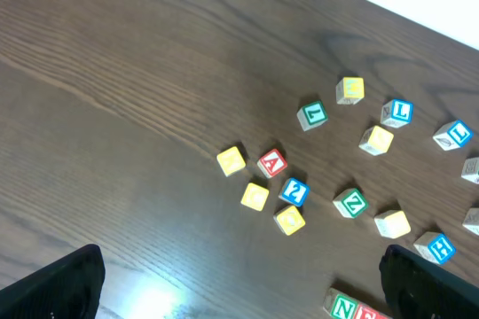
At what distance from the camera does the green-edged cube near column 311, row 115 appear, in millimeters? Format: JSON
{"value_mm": 408}

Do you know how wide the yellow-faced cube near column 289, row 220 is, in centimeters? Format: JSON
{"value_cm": 3.3}

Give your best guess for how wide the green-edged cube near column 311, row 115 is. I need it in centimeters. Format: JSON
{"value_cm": 3.8}

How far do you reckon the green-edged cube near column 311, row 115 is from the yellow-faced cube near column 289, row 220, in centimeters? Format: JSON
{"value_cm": 14.9}

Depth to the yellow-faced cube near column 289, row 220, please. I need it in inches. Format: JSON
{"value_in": 15.2}

